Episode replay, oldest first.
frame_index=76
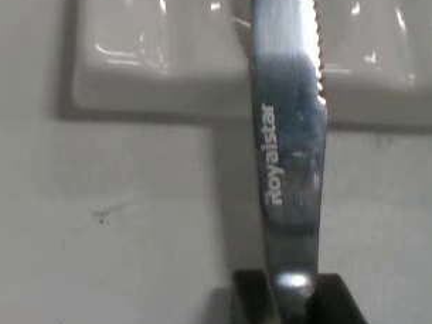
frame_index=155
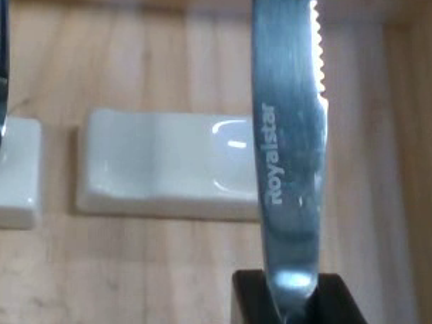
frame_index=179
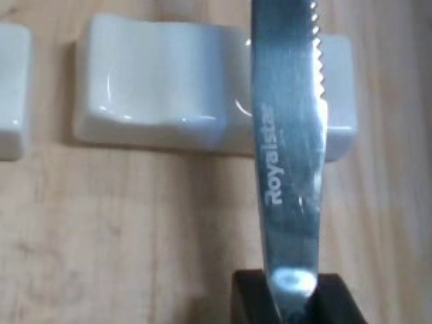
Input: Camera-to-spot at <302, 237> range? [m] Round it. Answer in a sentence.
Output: In this image, the depth of the spot at <302, 237> is roughly 0.18 m.
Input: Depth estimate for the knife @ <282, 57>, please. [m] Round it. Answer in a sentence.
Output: The camera is separated from the knife @ <282, 57> by 0.19 m.
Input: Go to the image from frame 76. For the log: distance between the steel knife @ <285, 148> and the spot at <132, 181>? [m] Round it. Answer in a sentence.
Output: Between the steel knife @ <285, 148> and the spot at <132, 181>, the distance is 0.05 m.
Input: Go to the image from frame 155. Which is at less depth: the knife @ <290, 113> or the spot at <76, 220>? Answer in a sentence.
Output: In the comparison between the knife @ <290, 113> and the spot at <76, 220>, the closer to the camera is the knife @ <290, 113>.
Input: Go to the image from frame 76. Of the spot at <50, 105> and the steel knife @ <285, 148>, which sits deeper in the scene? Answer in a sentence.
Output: Of the spot at <50, 105> and the steel knife @ <285, 148>, the more distant from the viewpoint is the spot at <50, 105>.
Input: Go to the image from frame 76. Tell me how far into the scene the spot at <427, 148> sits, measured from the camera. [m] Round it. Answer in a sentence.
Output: Seen from the camera, the spot at <427, 148> lies at a depth of 0.23 m.
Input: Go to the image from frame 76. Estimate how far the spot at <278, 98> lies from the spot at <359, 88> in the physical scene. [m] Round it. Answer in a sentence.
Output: The direct distance between the spot at <359, 88> and the spot at <278, 98> works out to 0.04 m.
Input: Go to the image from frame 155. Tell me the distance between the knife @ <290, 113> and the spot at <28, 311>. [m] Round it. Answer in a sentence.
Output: The distance separating the knife @ <290, 113> and the spot at <28, 311> is roughly 0.12 m.
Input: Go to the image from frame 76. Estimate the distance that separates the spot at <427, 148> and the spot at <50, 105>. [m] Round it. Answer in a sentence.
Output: In the real scene, the spot at <427, 148> and the spot at <50, 105> are separated by 0.10 m, point to point.
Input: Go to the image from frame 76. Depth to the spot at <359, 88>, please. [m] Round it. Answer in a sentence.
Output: Along the camera's viewing axis, the spot at <359, 88> is 0.22 m out.
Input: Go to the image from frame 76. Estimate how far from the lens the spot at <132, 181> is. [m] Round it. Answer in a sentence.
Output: In camera coordinates, the spot at <132, 181> has a depth of 0.22 m.
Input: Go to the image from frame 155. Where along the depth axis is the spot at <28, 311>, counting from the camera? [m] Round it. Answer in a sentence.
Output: The spot at <28, 311> has a depth from the camera of 0.26 m.
